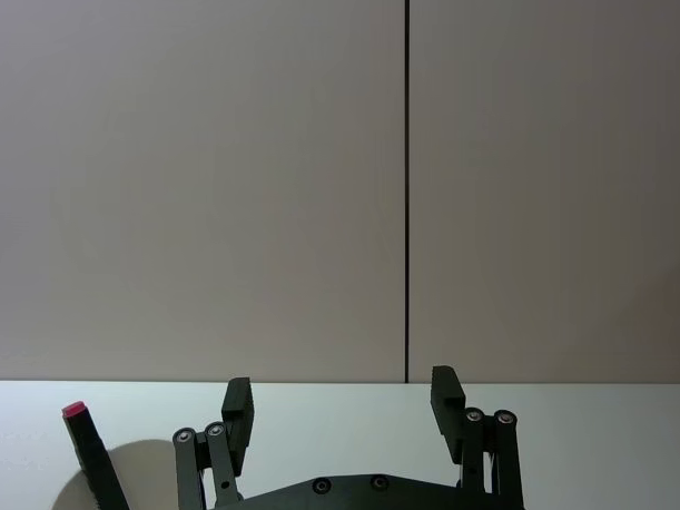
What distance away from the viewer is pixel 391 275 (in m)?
0.474

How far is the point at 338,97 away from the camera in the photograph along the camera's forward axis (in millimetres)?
402

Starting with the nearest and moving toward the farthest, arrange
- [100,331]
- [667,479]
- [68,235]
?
1. [667,479]
2. [68,235]
3. [100,331]

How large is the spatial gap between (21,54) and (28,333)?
33.5cm

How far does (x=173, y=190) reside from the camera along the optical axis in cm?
45.3

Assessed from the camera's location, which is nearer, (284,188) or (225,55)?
(225,55)

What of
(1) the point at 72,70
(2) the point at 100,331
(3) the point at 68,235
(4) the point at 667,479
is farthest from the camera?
(2) the point at 100,331

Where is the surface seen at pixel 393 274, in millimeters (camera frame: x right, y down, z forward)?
(57, 21, 473)

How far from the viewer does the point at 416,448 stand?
17.01 inches

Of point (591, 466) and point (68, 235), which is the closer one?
point (591, 466)

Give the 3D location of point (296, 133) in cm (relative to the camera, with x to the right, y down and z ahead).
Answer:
(-4.1, -11.6, 41.8)

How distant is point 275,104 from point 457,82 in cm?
16.6

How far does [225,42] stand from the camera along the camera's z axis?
39.0 cm

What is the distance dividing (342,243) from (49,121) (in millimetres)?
320

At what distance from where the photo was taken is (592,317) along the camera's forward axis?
0.474 metres

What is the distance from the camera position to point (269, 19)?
14.93 inches

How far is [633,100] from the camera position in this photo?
381mm

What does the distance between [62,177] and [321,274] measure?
29.3 cm

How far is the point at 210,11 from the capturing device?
14.95 inches

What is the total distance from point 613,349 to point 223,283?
0.442 m

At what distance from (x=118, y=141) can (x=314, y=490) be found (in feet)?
1.416

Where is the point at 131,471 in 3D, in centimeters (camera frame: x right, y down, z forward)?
(-14.8, 15.4, 30.5)

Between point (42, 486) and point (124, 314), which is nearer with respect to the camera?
point (42, 486)
